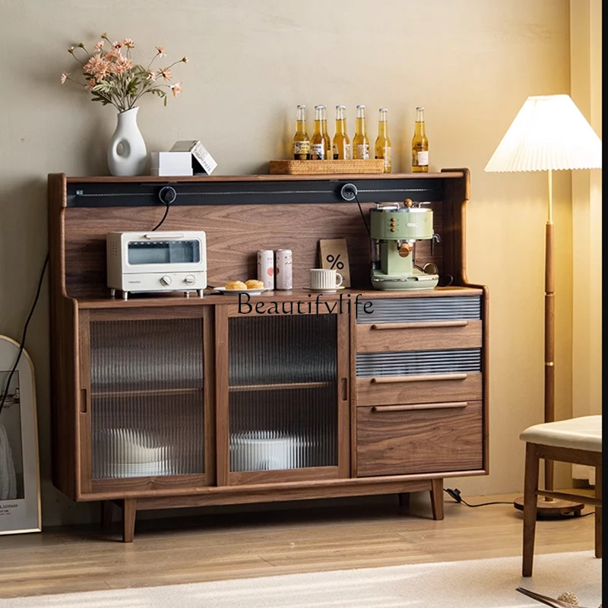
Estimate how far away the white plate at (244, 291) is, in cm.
379.4
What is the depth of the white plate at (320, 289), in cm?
387.9
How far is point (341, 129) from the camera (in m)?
4.04
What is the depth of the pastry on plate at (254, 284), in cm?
381.6
